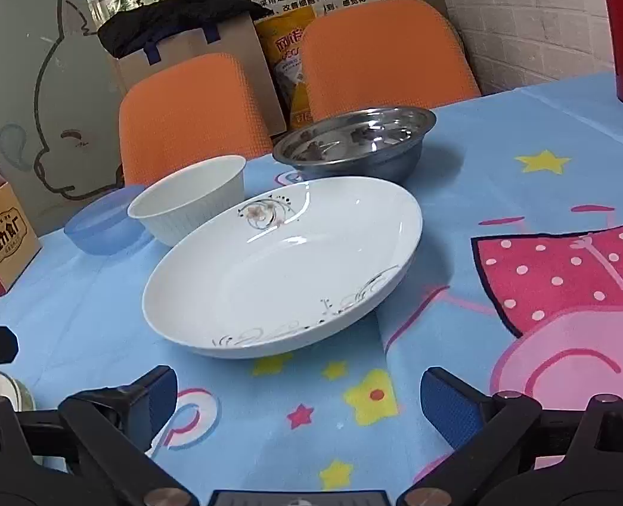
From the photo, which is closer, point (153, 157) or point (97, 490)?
point (97, 490)

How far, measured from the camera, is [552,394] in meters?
0.157

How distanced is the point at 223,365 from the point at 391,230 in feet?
0.420

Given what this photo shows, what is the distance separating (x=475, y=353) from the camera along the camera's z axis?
0.192m

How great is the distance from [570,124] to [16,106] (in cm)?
177.0

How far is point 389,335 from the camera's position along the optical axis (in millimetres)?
217

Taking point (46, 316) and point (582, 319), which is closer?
point (582, 319)

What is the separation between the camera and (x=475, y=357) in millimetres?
189

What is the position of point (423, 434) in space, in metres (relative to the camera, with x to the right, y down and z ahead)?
(0.045, 0.072, 0.163)

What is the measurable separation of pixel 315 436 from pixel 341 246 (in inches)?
5.89

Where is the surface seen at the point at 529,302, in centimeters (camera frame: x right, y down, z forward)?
(11.1, 2.5, 20.6)

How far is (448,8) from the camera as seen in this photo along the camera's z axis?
123.6cm

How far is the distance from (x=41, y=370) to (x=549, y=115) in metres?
0.531

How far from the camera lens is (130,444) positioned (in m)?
0.068

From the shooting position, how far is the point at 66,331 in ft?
1.069

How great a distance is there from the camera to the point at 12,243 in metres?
0.486

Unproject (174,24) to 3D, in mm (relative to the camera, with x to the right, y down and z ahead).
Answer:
(-378, -641, 1091)

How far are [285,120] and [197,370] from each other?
1114 millimetres

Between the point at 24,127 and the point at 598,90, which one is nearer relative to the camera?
the point at 598,90

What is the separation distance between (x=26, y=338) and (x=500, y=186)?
417 mm

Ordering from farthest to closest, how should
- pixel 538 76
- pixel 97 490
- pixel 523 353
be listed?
1. pixel 538 76
2. pixel 523 353
3. pixel 97 490

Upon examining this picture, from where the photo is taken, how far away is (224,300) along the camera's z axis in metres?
0.294

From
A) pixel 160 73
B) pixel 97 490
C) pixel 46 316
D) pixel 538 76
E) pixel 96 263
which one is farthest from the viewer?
pixel 160 73
